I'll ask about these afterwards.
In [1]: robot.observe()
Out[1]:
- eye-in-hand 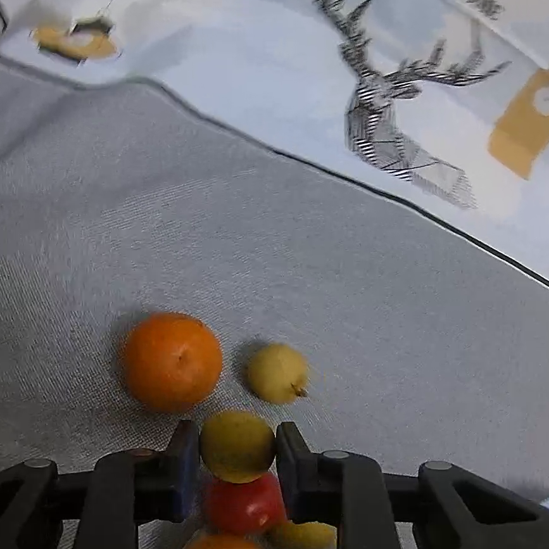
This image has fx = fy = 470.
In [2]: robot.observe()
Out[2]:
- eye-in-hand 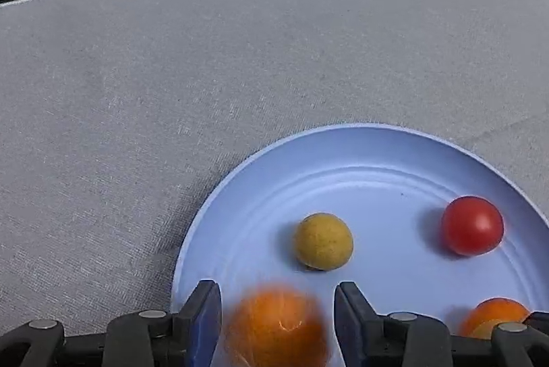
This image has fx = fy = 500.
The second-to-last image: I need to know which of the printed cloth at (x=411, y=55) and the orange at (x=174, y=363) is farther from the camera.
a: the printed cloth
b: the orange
a
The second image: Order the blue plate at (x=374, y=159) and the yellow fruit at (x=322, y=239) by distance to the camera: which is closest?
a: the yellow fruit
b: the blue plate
a
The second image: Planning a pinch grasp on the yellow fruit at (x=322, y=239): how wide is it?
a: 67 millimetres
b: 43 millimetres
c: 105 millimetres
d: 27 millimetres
d
